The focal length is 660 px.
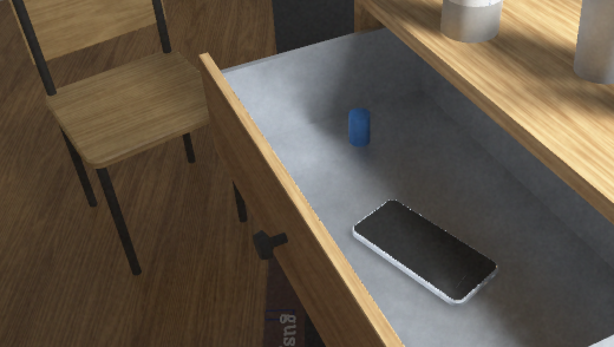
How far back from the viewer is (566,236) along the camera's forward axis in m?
0.676

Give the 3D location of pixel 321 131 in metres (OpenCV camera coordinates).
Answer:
(0.019, -0.052, 0.831)

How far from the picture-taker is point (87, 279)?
2.024 meters

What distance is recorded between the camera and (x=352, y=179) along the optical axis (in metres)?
0.759

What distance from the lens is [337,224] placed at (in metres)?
0.706

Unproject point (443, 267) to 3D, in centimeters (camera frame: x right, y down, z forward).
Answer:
(13.3, 9.1, 64.4)

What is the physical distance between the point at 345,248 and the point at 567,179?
0.234 m

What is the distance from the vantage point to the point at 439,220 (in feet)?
2.308

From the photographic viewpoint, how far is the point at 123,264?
2061mm

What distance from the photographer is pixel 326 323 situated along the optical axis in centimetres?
56.5

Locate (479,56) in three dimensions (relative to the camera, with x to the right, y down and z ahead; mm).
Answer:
(171, -116, 660)

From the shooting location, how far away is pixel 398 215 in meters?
0.701

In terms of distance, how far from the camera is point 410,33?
70.2 cm

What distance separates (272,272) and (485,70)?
1.333 ft
